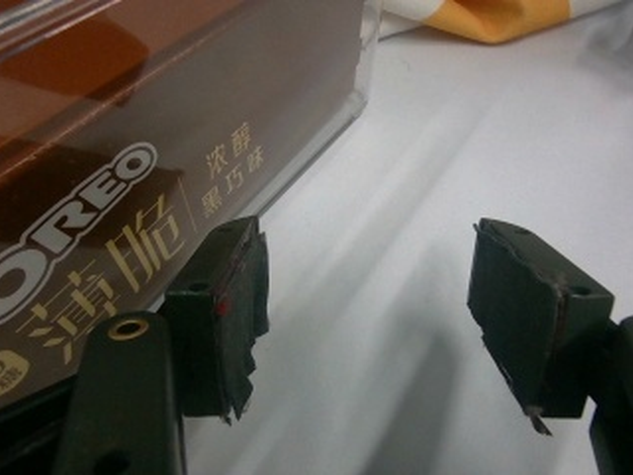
In the actual world, the surface at <190, 410> is how far from the Oreo box near <95, 198> (cm)? 4.1
dist the surface at <56, 141> to the surface at <2, 147> (cm)? 0.7
Tell me the distance from the viewpoint to the Oreo box near <95, 198>. Report lengths in cm. 7.8
What distance is the surface at <190, 410> from the camera at (cm)? 6.6
How far does the surface at <2, 147> lie from the point of view of this shot (cm)? 6.2
